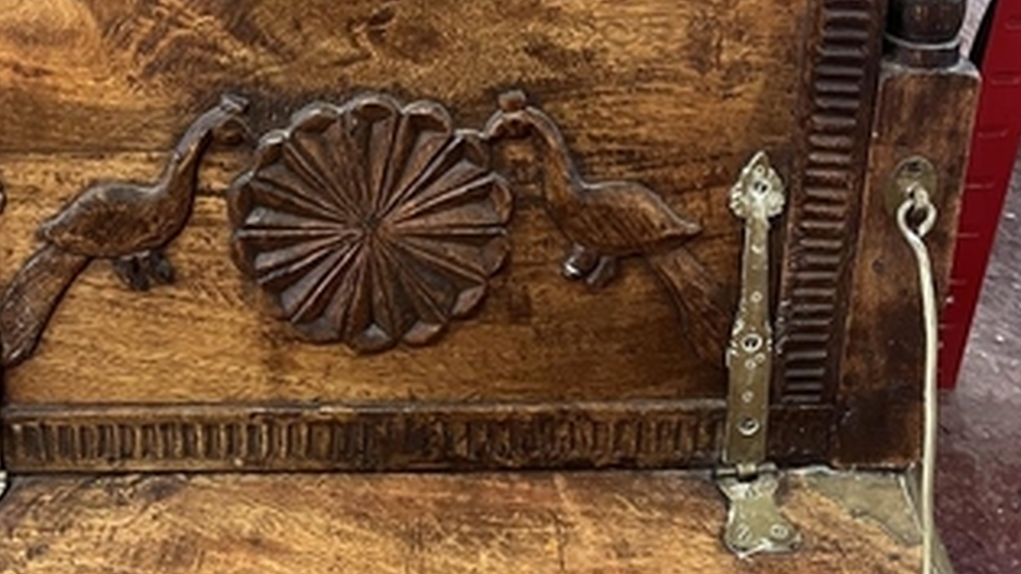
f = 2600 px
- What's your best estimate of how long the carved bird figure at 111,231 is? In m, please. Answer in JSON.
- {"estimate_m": 0.145}
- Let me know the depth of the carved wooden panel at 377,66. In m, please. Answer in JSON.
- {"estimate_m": 1.096}
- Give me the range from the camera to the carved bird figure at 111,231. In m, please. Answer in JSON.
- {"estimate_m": 1.118}
